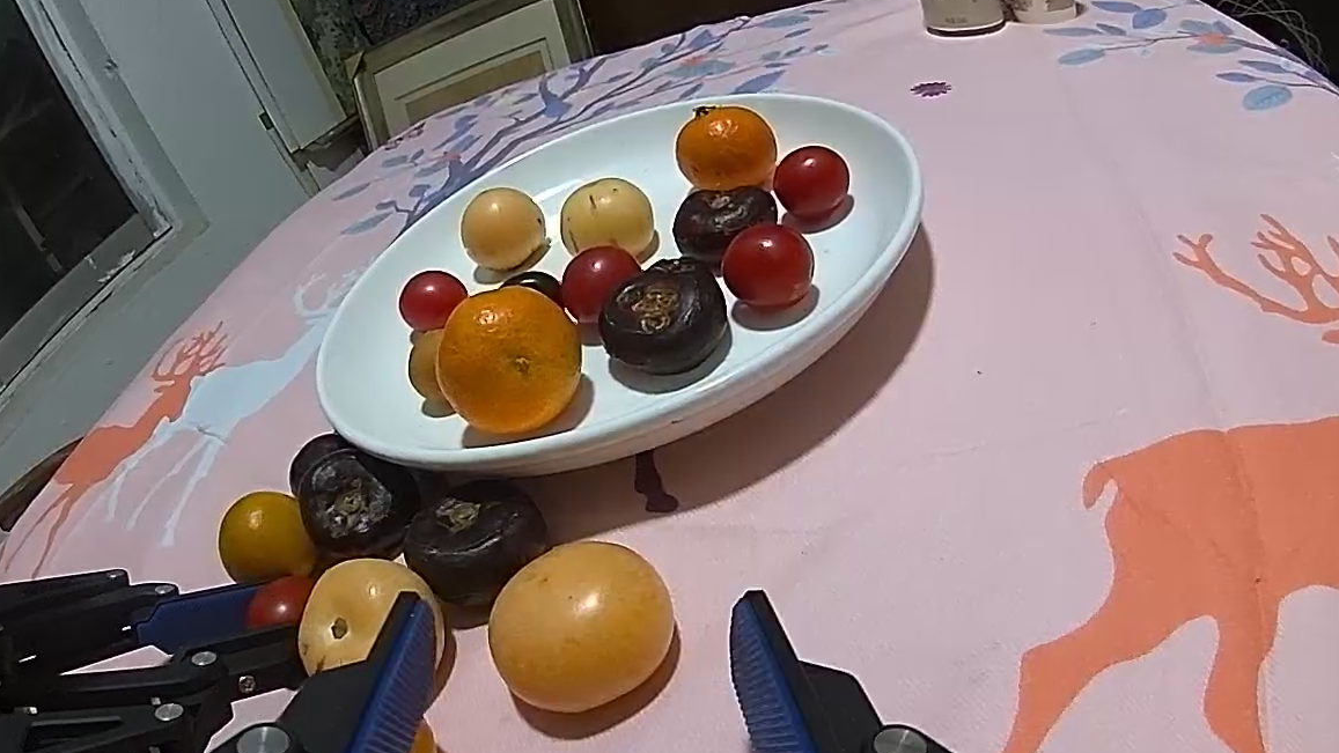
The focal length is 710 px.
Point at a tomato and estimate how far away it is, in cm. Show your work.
Position in the image: (770, 258)
Edges: (722, 266), (813, 266)
Size in the image = 813 − 722 = 91 px
Physical size ≈ 3.0 cm
Depth = focal length × physical size / size in the image = 710 × 3.0 / 91 = 23.4 cm
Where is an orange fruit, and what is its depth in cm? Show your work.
Position in the image: (507, 342)
Edges: (438, 360), (580, 360)
Size in the image = 580 − 438 = 142 px
Physical size ≈ 4.5 cm
Depth = focal length × physical size / size in the image = 710 × 4.5 / 142 = 22.5 cm
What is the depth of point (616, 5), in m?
1.275
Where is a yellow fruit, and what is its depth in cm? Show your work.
Position in the image: (583, 624)
Edges: (498, 672), (661, 580)
Size in the image = √((661 − 498)² + (672 − 580)²) = 187 px
Physical size ≈ 4.3 cm
Depth = focal length × physical size / size in the image = 710 × 4.3 / 187 = 16.3 cm
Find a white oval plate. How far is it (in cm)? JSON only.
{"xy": [346, 363], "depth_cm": 29.1}
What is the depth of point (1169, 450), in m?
0.140
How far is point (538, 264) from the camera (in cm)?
33.5
